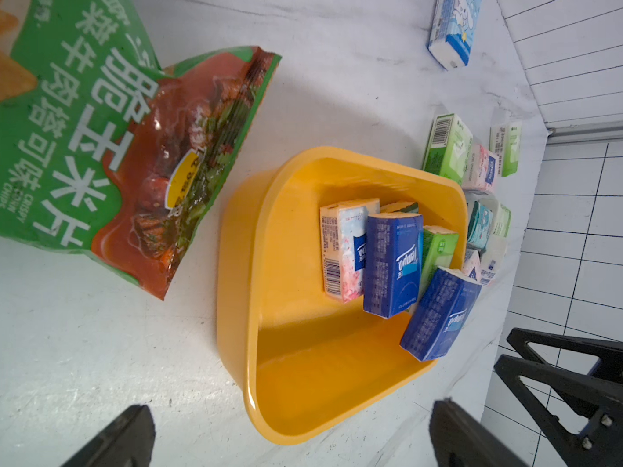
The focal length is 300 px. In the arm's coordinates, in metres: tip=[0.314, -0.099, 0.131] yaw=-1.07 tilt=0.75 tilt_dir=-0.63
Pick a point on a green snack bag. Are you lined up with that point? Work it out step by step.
Green snack bag: pixel (52, 119)
Where the gripper would land, going straight down: (162, 309)
Gap right in the image ≈ -0.047 m
Gap up in the image ≈ 0.089 m
Image right, in the arm's axes = (cos(yaw), sin(yaw)) = (cos(-1.07), sin(-1.07)) = (0.480, -0.877)
Image up, in the arm's axes = (-sin(yaw), cos(yaw)) = (0.877, 0.480)
Move = gap right × image right + gap up × image up = -0.047 × (0.480, -0.877) + 0.089 × (0.877, 0.480) = (0.055, 0.084) m
Goal = tip + move = (0.314, -0.099) + (0.055, 0.084) = (0.369, -0.015) m
Length of the move = √(0.055² + 0.084²) = 0.100 m
Lined up (within 0.02 m)? 0.100 ≥ 0.02, so no
